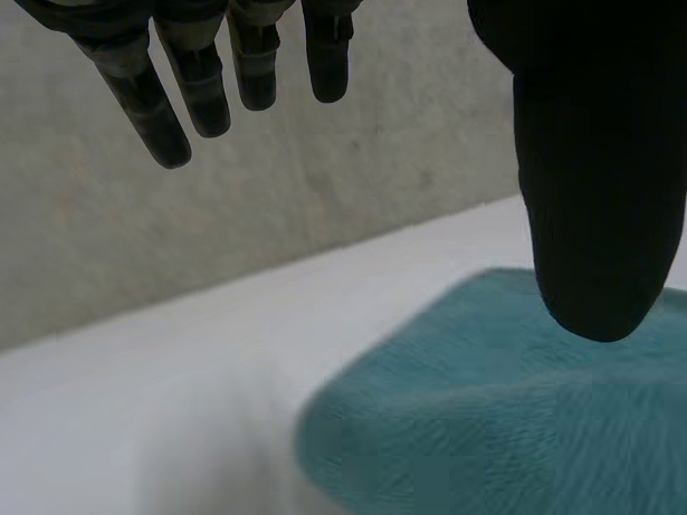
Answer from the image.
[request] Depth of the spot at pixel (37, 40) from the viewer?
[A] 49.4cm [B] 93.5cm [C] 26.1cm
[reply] [A]
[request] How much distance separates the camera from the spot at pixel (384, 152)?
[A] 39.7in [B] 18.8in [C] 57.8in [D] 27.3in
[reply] [D]
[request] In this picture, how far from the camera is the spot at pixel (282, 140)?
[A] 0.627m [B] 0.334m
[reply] [A]
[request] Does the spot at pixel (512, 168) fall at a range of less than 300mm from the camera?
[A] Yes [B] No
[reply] [B]
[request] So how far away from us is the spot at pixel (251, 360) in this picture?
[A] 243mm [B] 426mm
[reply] [B]
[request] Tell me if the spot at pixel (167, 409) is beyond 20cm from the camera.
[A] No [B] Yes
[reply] [B]
